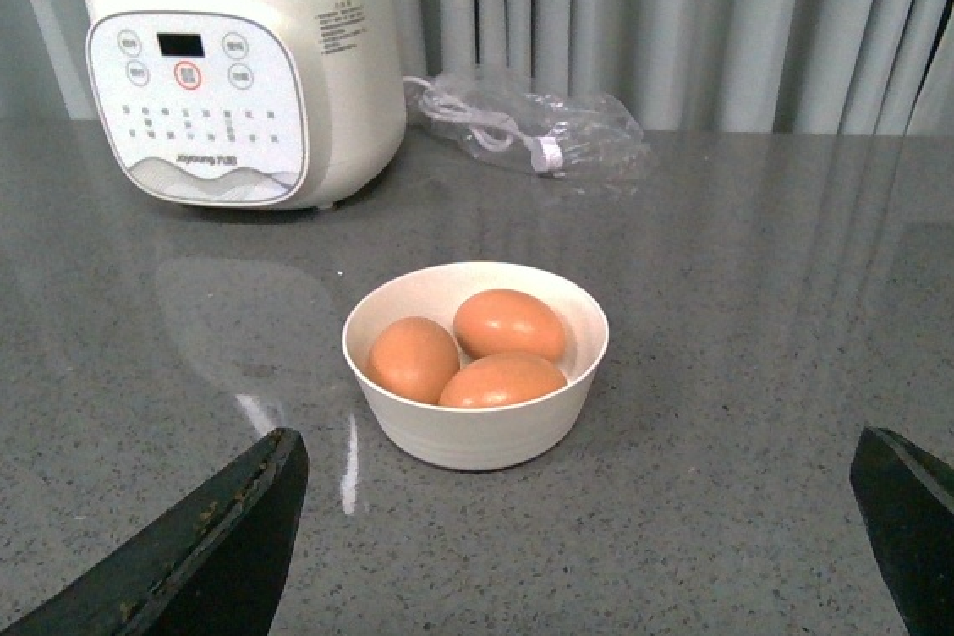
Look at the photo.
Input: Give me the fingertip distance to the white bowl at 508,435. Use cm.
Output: 17.4
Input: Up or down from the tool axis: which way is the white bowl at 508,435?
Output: down
